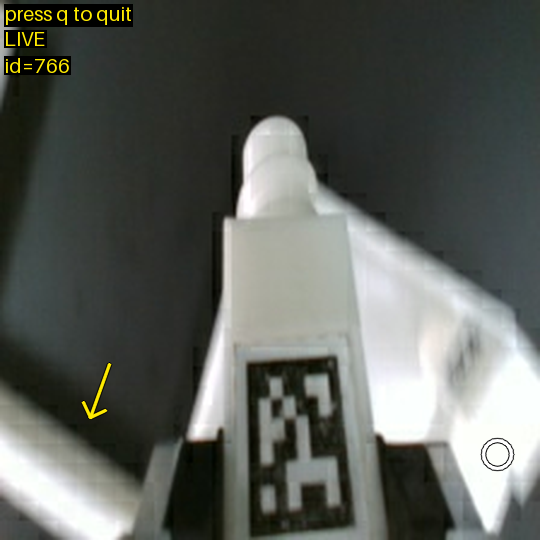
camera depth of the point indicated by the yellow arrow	0.274 m.
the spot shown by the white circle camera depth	0.238 m.
